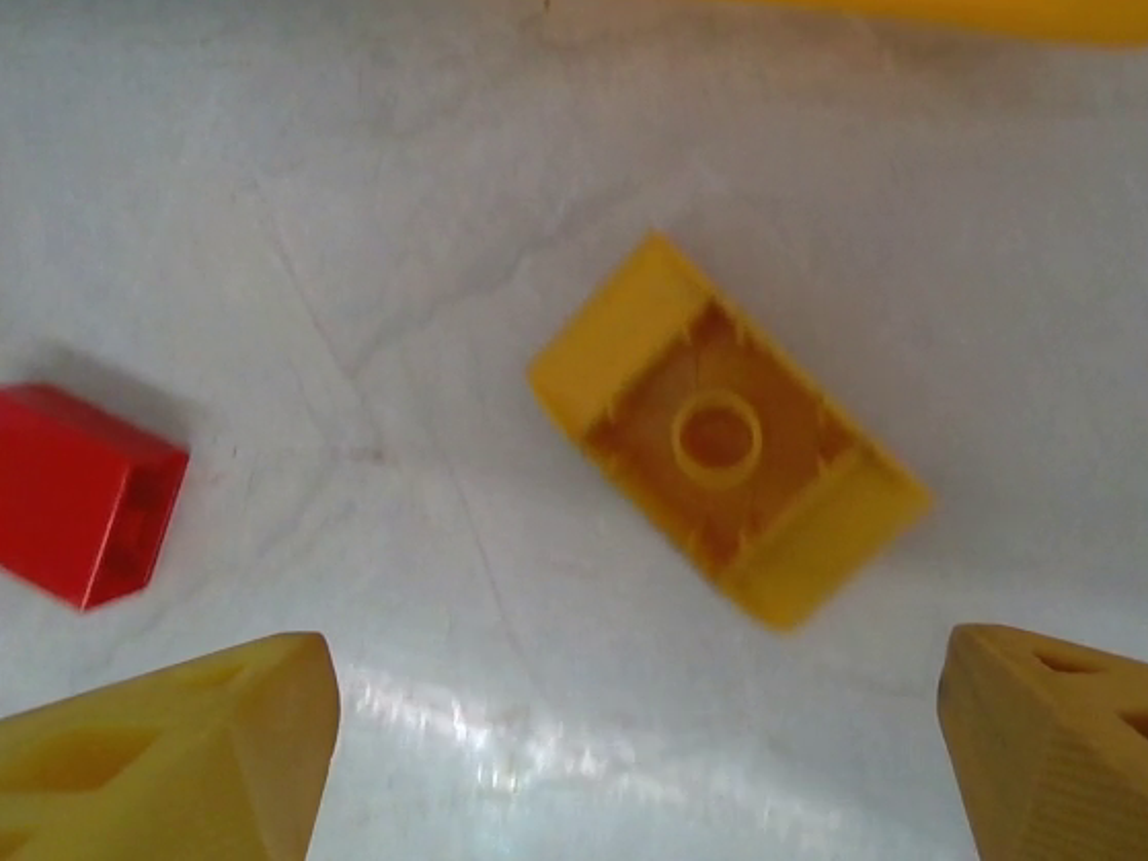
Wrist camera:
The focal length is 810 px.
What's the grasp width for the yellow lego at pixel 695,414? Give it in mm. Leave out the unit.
30
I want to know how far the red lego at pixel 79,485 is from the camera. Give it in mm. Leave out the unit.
149
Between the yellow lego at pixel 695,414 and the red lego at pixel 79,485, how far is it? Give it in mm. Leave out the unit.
117
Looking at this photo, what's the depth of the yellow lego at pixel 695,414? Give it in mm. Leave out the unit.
120
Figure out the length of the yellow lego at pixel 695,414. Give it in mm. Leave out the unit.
57
